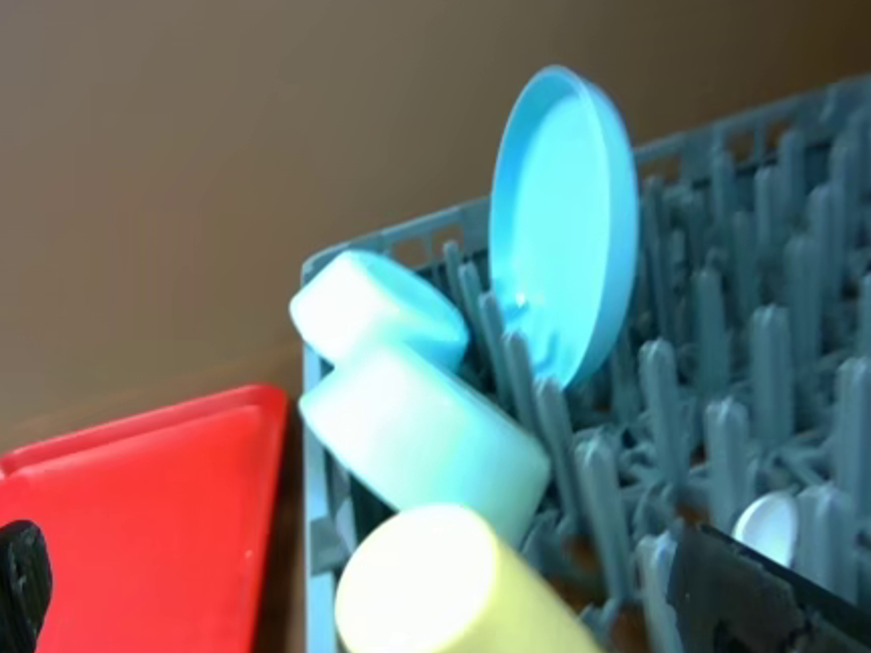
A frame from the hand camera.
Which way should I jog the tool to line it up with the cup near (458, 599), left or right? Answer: My answer: right.
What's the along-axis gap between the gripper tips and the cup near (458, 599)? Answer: Close to 63 millimetres.
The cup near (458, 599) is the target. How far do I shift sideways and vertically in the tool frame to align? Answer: Move the gripper 27 millimetres right and 79 millimetres down.
